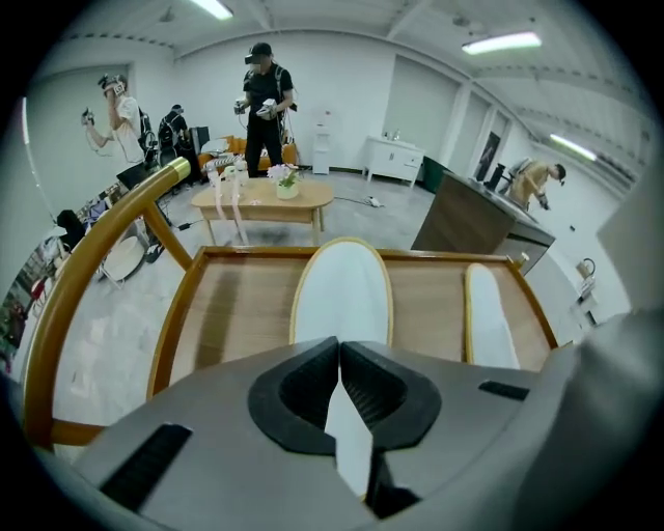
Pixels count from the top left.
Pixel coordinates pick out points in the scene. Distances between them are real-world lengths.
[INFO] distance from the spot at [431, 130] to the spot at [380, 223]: 2.87 metres
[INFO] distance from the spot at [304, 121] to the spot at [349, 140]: 0.88 metres
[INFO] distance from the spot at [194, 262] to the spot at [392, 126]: 3.67 metres
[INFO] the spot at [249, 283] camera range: 0.19 metres
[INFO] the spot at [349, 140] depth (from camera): 2.49 metres
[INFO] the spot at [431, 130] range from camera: 2.38 metres
